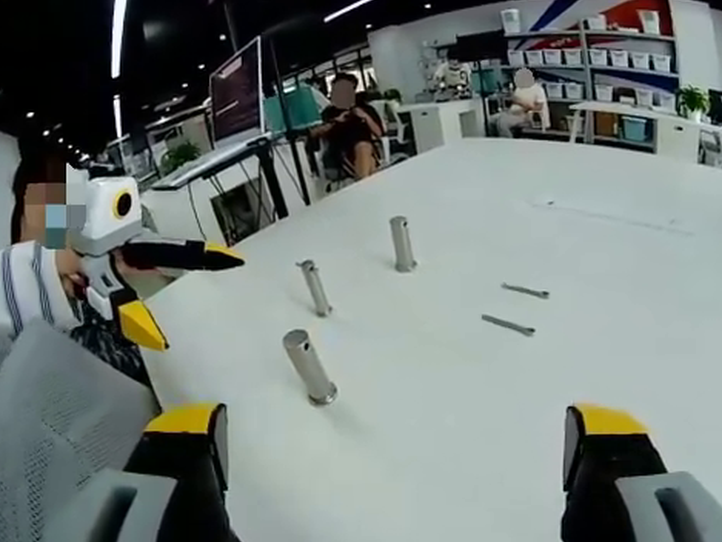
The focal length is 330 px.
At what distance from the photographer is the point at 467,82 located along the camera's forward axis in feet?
12.301

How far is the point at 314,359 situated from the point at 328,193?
7.519ft

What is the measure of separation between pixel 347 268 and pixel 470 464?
297 millimetres

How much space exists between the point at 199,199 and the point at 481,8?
538.0cm

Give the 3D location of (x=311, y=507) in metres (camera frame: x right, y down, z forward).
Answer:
(-0.034, 0.150, 0.167)

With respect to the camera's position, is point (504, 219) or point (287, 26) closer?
point (504, 219)

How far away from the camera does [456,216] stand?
1.639 ft

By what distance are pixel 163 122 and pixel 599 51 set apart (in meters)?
6.809

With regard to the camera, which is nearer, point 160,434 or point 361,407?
point 160,434

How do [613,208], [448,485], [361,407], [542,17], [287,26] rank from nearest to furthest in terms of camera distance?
[448,485]
[361,407]
[613,208]
[287,26]
[542,17]

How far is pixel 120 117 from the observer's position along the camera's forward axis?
3653mm

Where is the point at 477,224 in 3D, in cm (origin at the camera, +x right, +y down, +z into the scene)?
(17.3, -7.0, 46.1)

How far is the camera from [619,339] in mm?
211

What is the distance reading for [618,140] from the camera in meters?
3.169

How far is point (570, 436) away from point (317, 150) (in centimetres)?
253.5

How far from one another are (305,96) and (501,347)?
187.5 cm

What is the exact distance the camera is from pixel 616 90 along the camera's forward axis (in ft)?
9.910

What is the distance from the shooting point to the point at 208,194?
5.932 feet

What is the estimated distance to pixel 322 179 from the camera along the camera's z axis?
2.439m

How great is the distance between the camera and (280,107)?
1754 mm

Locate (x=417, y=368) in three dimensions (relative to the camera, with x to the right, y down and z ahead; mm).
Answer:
(46, 80, 255)

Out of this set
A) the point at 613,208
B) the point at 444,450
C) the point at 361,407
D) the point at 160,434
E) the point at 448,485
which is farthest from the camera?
the point at 613,208
